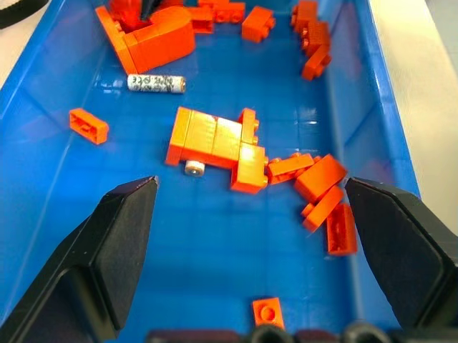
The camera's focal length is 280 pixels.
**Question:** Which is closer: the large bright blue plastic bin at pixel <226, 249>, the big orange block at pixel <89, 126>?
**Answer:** large bright blue plastic bin

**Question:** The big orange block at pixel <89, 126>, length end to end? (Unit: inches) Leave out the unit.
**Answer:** 1.3

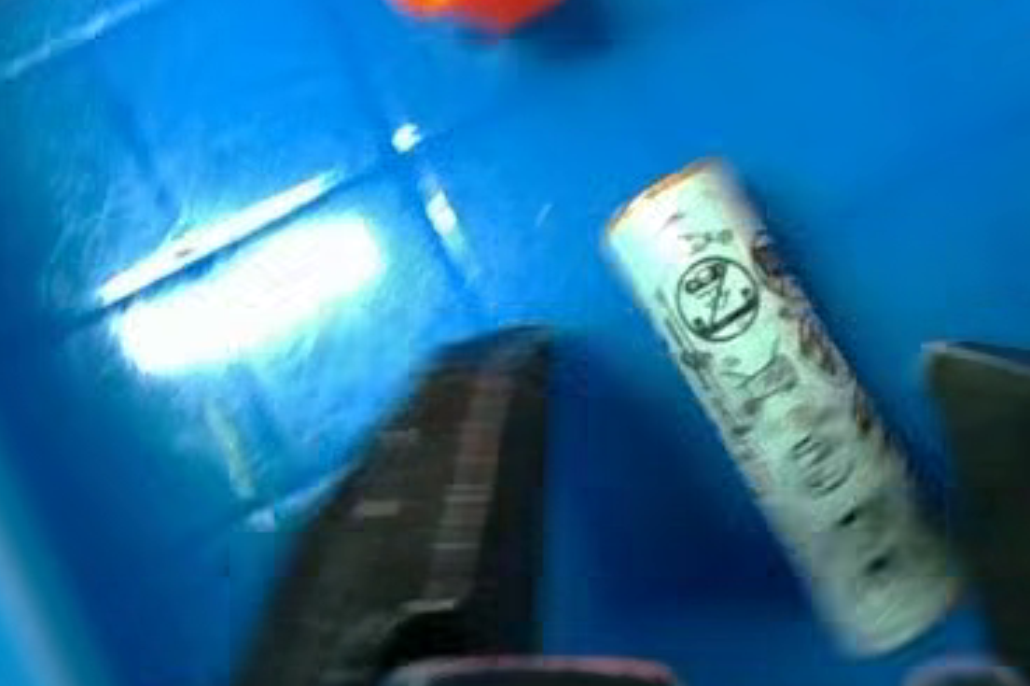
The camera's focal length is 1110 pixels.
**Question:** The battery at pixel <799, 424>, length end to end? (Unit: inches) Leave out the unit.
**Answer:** 1.9

